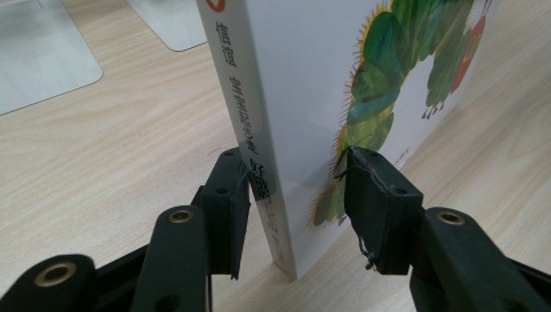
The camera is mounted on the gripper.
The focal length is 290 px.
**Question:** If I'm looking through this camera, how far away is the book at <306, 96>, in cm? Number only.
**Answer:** 7.0

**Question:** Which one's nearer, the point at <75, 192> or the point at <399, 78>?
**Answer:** point at <399, 78>

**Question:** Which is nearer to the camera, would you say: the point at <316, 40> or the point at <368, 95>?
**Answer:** point at <316, 40>

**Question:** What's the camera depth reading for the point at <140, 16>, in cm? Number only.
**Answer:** 25.1

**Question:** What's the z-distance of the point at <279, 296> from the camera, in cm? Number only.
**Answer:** 13.1

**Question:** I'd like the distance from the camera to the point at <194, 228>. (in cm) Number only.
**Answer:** 6.5

